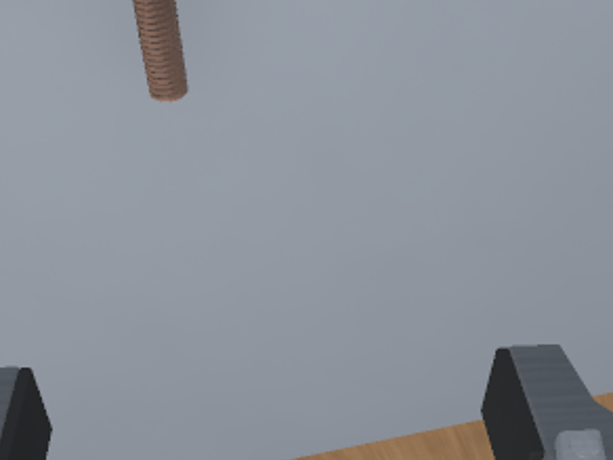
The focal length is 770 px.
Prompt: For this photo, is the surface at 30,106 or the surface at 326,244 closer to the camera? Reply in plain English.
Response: Should be the surface at 30,106.

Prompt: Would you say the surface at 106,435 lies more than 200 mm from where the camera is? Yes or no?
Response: Yes.

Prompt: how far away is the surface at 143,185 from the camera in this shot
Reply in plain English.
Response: Somewhere near 272 mm.

